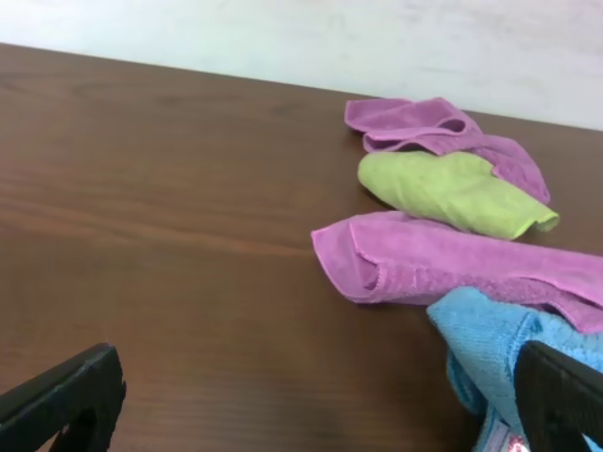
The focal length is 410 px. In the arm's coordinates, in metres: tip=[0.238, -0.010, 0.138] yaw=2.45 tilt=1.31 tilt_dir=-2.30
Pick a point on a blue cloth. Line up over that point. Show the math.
Blue cloth: pixel (481, 337)
Spot straight below the gripper: below the picture
Offset right in the picture ≈ 0.102 m
Offset up in the picture ≈ 0.078 m
Picture right, in the arm's axes = (cos(yaw), sin(yaw)) = (cos(2.45), sin(2.45)) = (-0.770, 0.638)
Picture up, in the arm's axes = (-sin(yaw), cos(yaw)) = (-0.638, -0.770)
Move = offset right * picture right + offset up * picture up = 0.102 * (-0.770, 0.638) + 0.078 * (-0.638, -0.770) = (-0.128, 0.005) m
Target = tip + move = (0.238, -0.010) + (-0.128, 0.005) = (0.110, -0.005) m
Distance to move = sqrt((-0.128)^2 + 0.005^2) = 0.128 m
Lined up before moving (within 0.02 m)? 0.128 >= 0.02, so no
